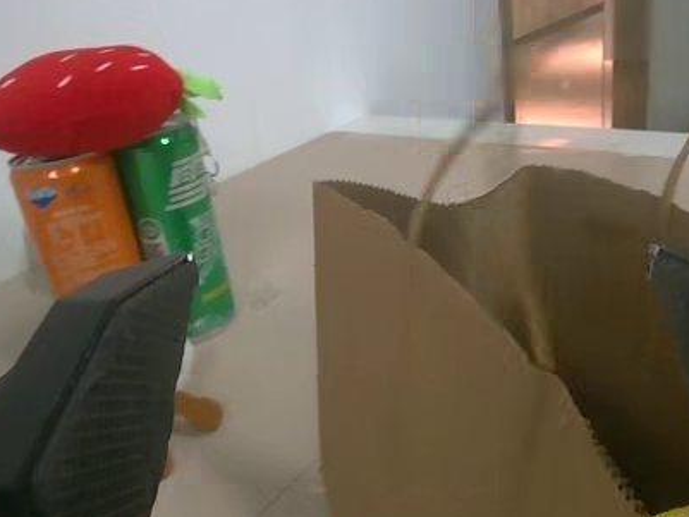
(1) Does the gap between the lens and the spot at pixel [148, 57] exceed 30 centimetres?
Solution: yes
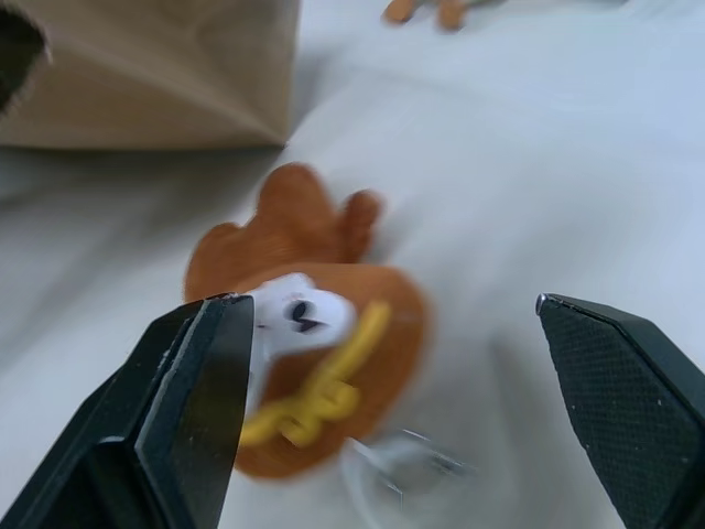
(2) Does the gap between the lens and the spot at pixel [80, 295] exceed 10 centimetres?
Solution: yes
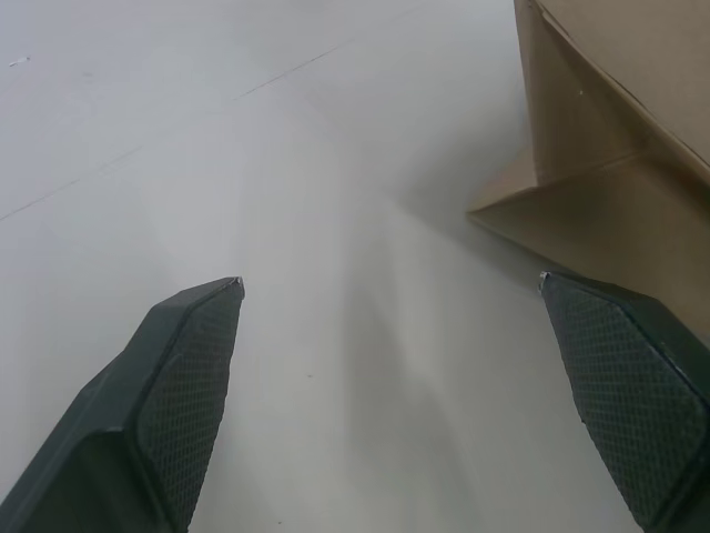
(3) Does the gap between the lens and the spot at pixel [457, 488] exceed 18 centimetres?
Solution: no
